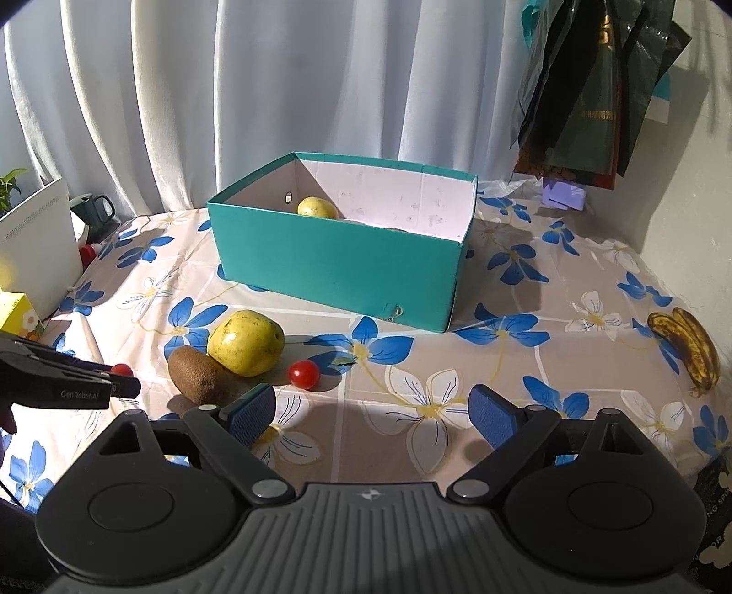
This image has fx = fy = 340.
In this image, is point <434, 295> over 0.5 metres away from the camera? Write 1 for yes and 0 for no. 0
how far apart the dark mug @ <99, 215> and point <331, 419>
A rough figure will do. The segment joining the dark mug @ <99, 215> and point <331, 419> has a length of 0.66 metres.
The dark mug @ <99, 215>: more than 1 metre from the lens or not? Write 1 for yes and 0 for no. 0
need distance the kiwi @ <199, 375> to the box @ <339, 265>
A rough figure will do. In the real scene, the kiwi @ <199, 375> and the box @ <339, 265> are separated by 0.17 metres, point to point.
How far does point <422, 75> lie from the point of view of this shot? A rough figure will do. The z-distance from the camera to point <422, 75> is 0.50 metres.
